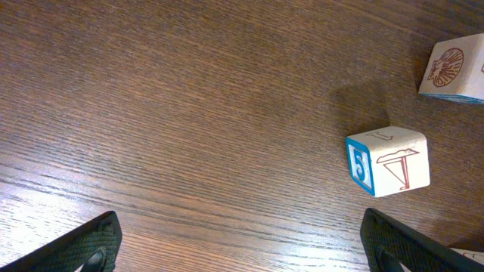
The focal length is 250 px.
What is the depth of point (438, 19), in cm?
14.5
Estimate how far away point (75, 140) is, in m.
0.15
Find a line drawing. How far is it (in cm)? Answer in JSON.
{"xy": [394, 158], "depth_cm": 12.9}
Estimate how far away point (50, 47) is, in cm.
14.3
